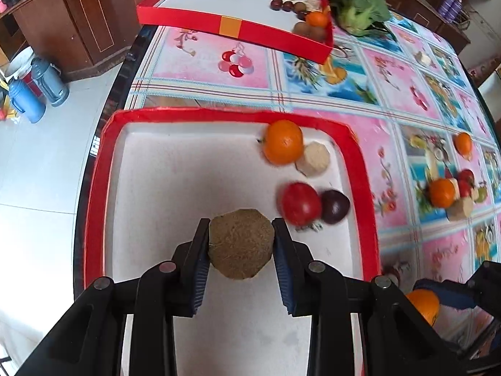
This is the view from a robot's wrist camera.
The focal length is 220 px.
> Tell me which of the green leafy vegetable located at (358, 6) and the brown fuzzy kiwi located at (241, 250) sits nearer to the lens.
brown fuzzy kiwi
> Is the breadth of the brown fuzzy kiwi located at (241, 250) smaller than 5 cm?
Yes
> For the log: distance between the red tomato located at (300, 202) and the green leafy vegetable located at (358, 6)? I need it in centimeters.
32.9
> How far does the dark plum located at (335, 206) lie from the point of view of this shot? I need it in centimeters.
15.6
